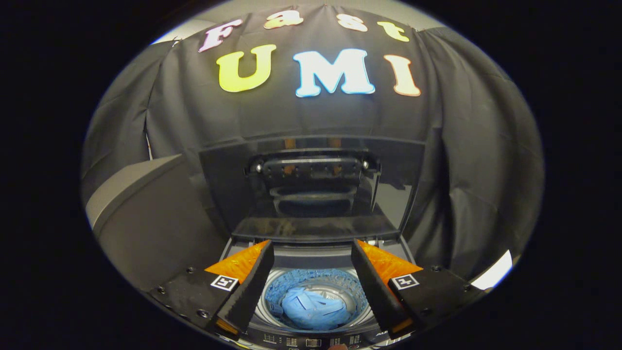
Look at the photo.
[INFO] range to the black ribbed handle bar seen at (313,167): 207 millimeters
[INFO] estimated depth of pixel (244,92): 589 millimeters
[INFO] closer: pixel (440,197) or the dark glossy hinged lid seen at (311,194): The dark glossy hinged lid seen at (311,194)
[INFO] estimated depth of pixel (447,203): 605 millimeters
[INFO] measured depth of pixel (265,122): 668 millimeters
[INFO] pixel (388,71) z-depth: 518 millimeters
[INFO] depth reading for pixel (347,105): 618 millimeters
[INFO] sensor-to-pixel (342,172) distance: 211 millimeters
